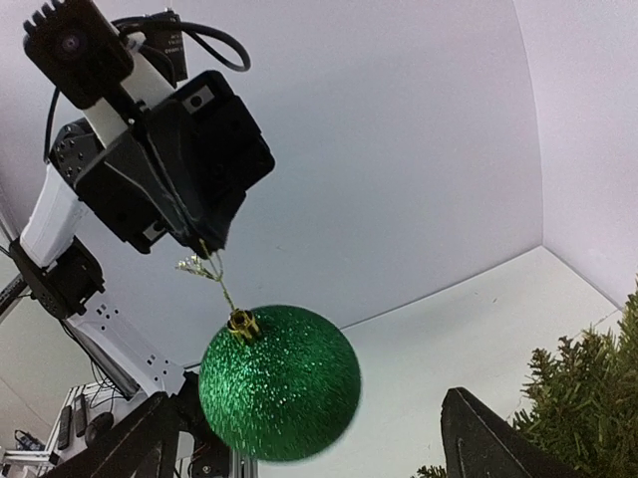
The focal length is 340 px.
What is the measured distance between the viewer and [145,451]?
0.234 feet

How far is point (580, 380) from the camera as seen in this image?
13.5 centimetres

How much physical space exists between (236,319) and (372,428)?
0.475 m

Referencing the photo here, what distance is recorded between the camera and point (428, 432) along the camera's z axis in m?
0.440

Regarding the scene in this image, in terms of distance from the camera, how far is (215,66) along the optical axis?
1.516ft

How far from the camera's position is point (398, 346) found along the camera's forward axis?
0.614 m

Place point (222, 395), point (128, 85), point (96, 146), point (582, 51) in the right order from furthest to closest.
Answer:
point (582, 51)
point (96, 146)
point (128, 85)
point (222, 395)

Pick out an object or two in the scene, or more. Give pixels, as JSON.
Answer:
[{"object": "green ball", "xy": [279, 384]}]

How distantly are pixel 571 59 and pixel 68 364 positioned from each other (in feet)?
5.957

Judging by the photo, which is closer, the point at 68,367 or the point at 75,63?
the point at 75,63

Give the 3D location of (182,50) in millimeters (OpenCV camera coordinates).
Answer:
(-92, -135, 207)

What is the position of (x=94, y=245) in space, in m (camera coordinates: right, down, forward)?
(-0.414, 0.011, 0.563)

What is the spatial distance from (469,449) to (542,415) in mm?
115

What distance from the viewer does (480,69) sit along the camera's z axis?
0.506 metres

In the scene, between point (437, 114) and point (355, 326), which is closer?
point (437, 114)

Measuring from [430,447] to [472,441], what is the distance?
0.446 m

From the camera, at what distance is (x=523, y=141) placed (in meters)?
0.574

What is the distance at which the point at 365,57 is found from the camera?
484 mm
